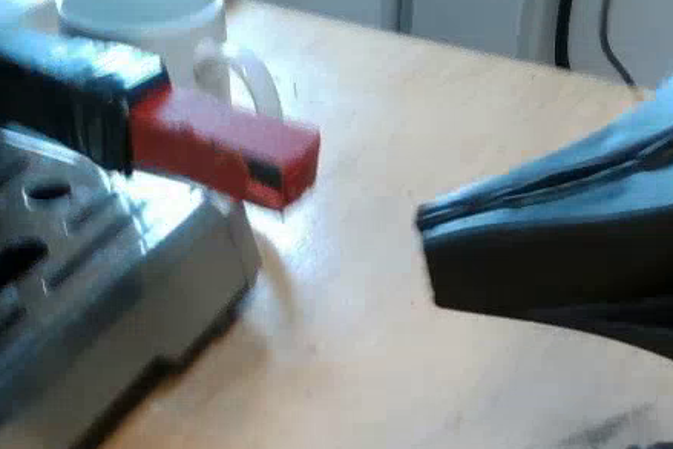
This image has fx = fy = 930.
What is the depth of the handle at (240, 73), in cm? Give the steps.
True size ≈ 4.5 cm
Edges: (196, 47), (278, 96)
Apparent size = √((278 - 196)² + (96 - 47)²) = 96 px
Depth = focal length × true size / apparent size = 930 × 4.5 / 96 = 43.6 cm
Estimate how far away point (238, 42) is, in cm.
65.0
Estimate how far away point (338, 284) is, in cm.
44.0
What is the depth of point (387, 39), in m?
0.657
